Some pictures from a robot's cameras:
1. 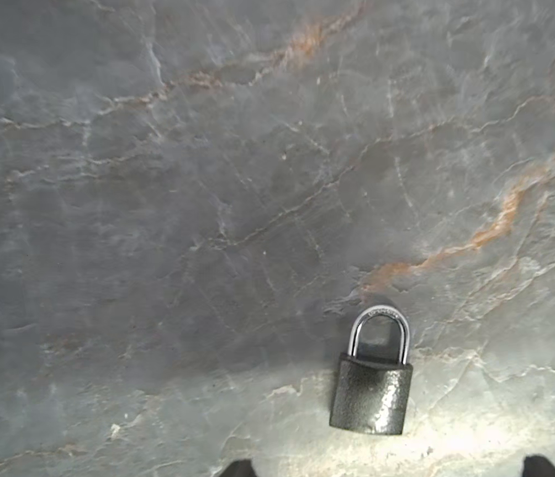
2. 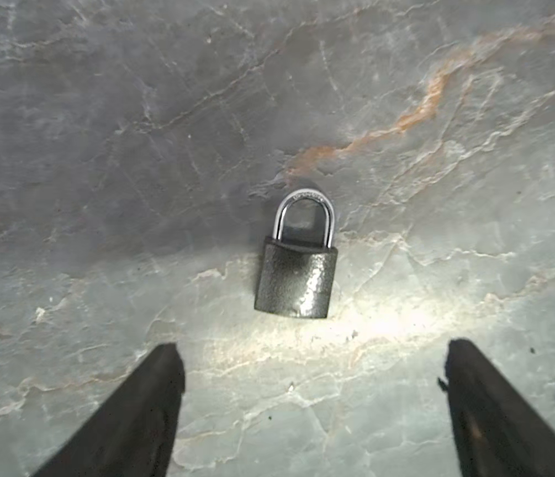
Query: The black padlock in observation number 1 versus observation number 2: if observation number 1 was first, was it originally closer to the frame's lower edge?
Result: Yes.
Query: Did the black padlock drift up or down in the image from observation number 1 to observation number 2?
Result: Up.
